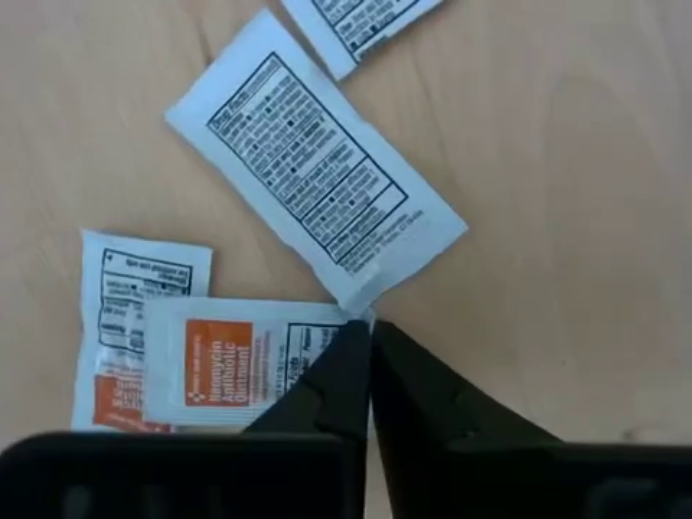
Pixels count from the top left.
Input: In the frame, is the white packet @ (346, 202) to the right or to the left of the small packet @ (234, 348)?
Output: right
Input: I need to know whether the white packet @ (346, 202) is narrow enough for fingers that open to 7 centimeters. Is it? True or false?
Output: True
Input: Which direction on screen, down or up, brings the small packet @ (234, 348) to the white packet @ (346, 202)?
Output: up
